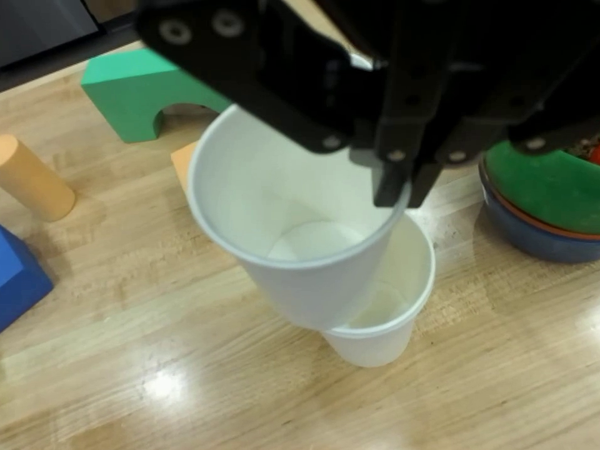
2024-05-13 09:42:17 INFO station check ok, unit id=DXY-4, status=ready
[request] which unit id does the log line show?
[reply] dxy-4
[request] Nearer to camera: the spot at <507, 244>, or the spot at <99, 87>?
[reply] Going with the spot at <507, 244>.
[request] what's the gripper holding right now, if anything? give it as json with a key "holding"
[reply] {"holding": "white cup"}
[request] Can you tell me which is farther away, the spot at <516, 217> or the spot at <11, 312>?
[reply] The spot at <11, 312> sits farther back.
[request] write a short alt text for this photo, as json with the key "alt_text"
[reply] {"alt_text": "a robot gripper above a wooden table with white cups, colorful blocks and stacked bowls"}
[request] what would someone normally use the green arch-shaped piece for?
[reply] it's normally used as a toy building block for stacking and making structures.
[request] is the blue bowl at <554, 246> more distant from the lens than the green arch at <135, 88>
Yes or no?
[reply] no
